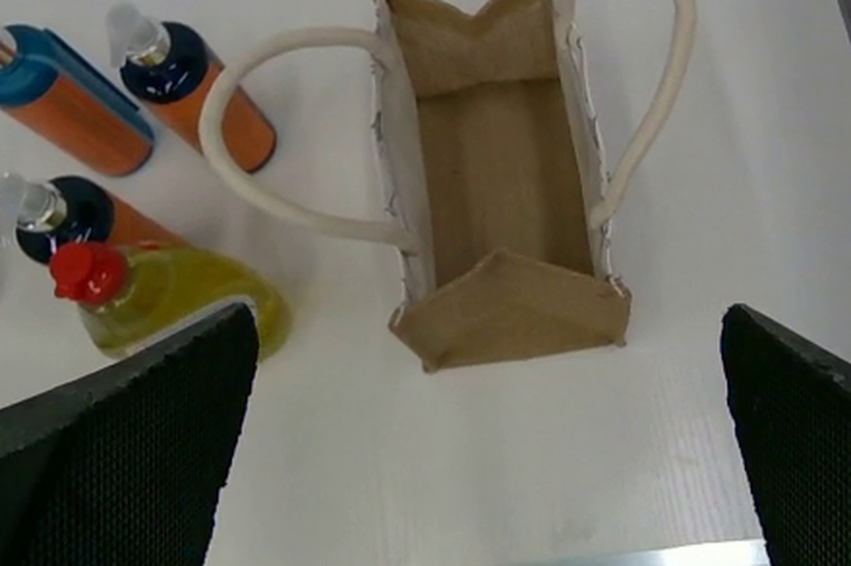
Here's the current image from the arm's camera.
### How far is the red cap at 88,269 displaced sideways from the gripper fingers? Roughly is fine. Say it as you would aloud.
Left by one hundred ninety-two millimetres

### Does the blue-capped bottle at 24,68 appear on the left or right relative to the tool tip?
Left

### Which is the closer one to the gripper tips, the canvas bag at 499,194 or the yellow bottle at 136,294?
The yellow bottle

### How far off are the gripper fingertips from the squarish bottle at 66,211? Roughly is fine. Say it as you would aloud.
Three hundred sixty-four millimetres

